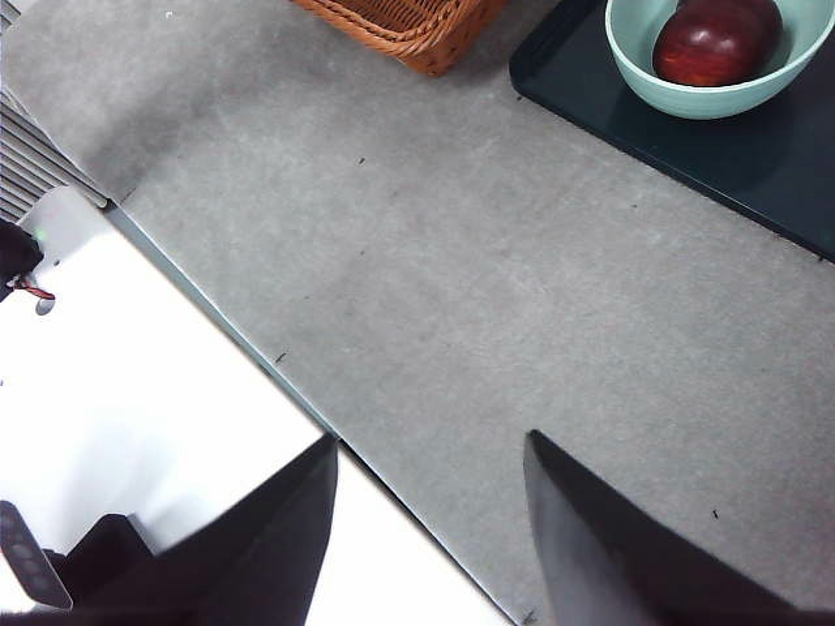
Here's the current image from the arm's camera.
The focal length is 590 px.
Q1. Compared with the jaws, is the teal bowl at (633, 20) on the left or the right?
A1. Confirmed: right.

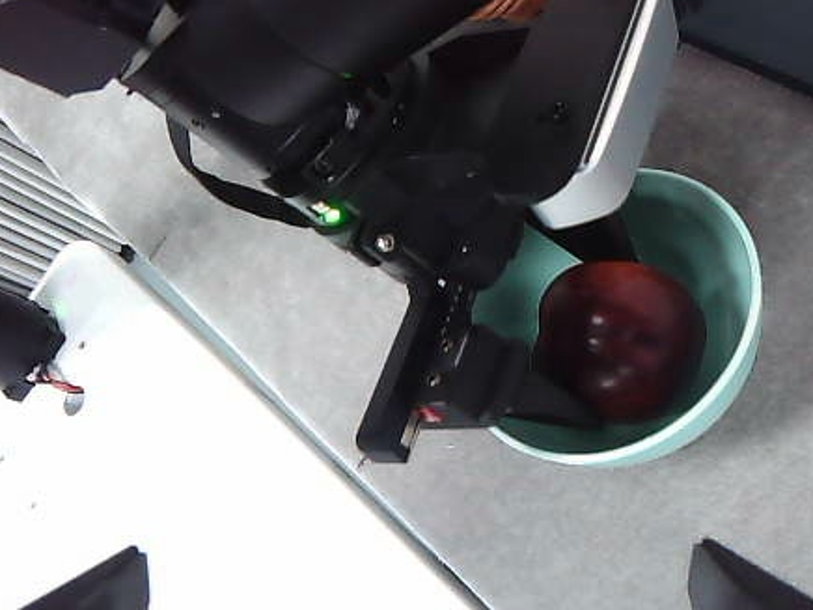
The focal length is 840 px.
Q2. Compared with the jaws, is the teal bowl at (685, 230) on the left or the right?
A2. Confirmed: right.

